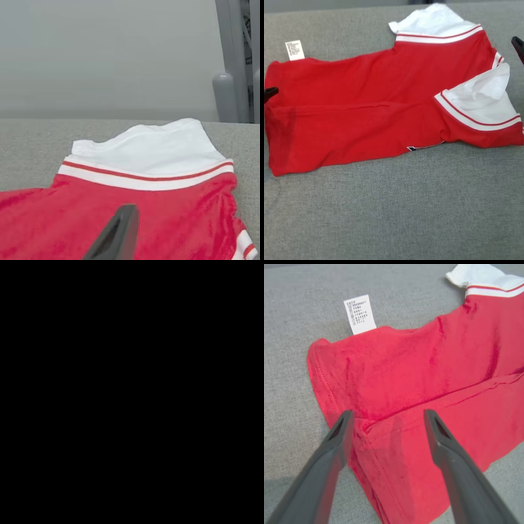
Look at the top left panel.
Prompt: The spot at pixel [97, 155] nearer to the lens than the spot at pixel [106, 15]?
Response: Yes

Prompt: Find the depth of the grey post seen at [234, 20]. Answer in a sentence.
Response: It's about 50.3 centimetres away.

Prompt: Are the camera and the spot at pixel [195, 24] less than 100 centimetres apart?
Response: Yes

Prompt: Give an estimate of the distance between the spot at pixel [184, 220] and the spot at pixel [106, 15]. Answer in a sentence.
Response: It comes to 42.8 centimetres.

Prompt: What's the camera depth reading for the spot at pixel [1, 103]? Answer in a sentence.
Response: The depth is 84.3 centimetres.

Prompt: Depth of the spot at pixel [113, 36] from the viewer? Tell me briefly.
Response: 59.6 centimetres, roughly.

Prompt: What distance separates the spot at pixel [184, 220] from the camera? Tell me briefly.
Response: Looks like 22.8 centimetres.

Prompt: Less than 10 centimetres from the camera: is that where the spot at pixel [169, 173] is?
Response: No

